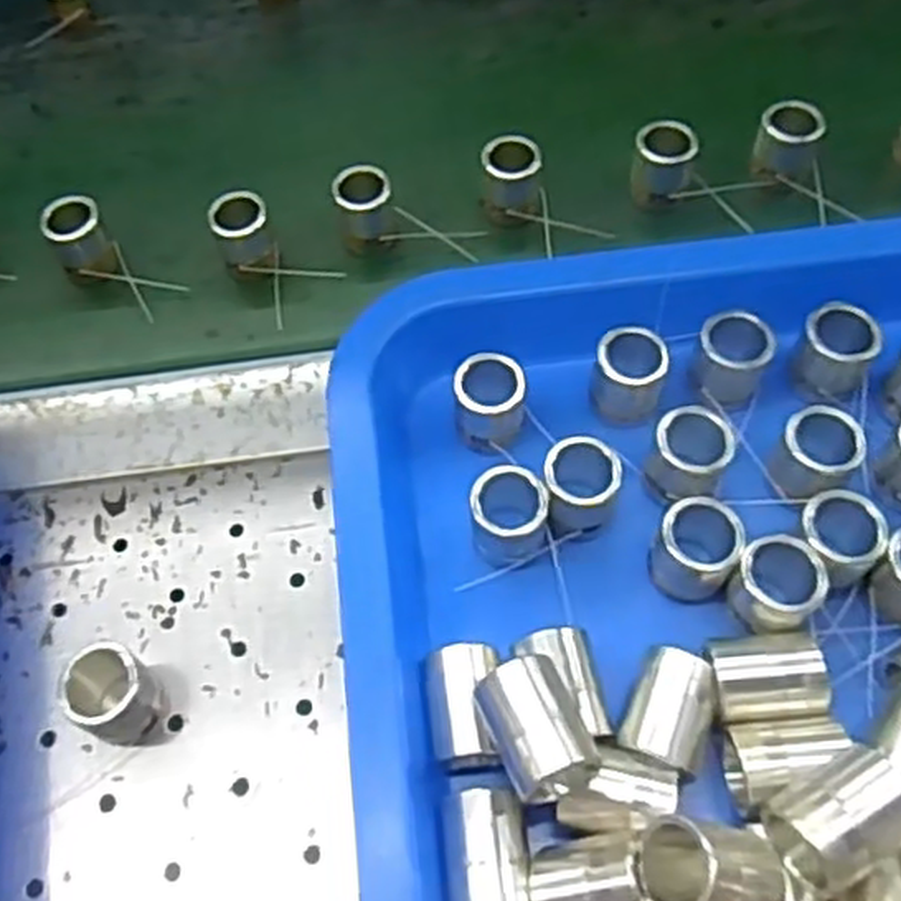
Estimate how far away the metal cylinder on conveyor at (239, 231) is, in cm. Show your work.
Edge pixels: (231, 190), (251, 271)
Physical span ≈ 3.3 cm
Apparent span = √((251 - 231)² + (271 - 190)²) = 83 px
Focal length ≈ 980 px
Depth = focal length · physical span / apparent span = 980 · 3.3 / 83 = 39.0 cm
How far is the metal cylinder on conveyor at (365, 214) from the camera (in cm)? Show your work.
Edge pixels: (361, 164), (361, 254)
Physical span ≈ 3.6 cm
Apparent span = 254 - 164 = 90 px
Depth = focal length · physical span / apparent span = 980 · 3.6 / 90 = 39.2 cm
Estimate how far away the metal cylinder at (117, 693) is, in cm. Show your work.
Edge pixels: (59, 693), (163, 693)
Physical span ≈ 3.0 cm
Apparent span = 163 - 59 = 104 px
Depth = focal length · physical span / apparent span = 980 · 3.0 / 104 = 28.3 cm
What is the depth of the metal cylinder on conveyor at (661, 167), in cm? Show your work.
Edge pixels: (664, 119), (664, 202)
Physical span ≈ 3.4 cm
Apparent span = 202 - 119 = 83 px
Depth = focal length · physical span / apparent span = 980 · 3.4 / 83 = 40.1 cm
